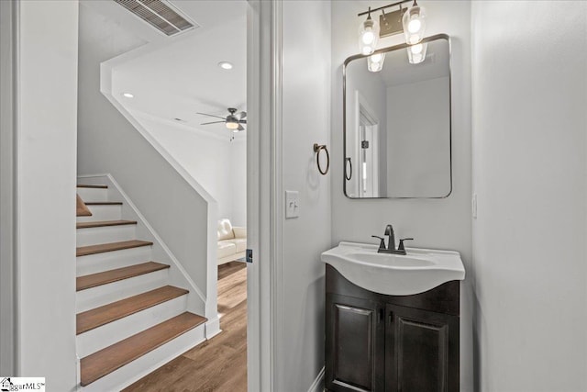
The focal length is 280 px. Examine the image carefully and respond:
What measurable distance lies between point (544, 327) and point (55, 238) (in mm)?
1158

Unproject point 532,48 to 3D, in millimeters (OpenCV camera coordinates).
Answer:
(494, -305, 570)

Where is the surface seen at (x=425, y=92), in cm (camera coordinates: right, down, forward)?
(81, -64, 170)

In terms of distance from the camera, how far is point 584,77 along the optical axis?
1.23 feet

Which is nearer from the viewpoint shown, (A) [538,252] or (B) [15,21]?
(A) [538,252]

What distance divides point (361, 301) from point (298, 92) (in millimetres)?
1175

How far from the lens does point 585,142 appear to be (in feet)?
1.23

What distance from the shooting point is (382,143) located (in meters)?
1.83

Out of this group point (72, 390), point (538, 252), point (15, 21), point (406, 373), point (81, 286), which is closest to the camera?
point (538, 252)

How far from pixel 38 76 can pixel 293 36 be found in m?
1.09

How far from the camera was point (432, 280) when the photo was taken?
4.18 ft

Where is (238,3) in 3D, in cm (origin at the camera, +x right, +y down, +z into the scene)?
(-43, -149, 213)

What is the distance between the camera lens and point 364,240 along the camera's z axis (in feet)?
6.00

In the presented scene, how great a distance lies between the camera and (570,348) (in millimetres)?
406

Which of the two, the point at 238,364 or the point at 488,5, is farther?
the point at 238,364

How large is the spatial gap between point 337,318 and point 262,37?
1499 millimetres

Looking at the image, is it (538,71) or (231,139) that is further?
(231,139)

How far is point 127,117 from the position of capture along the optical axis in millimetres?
3061

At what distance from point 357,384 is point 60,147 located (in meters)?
1.69

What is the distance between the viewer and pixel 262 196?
1260 mm

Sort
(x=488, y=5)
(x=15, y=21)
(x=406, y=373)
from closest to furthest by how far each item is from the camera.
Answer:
(x=15, y=21) < (x=488, y=5) < (x=406, y=373)

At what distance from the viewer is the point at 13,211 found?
67cm

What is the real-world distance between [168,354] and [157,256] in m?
0.99
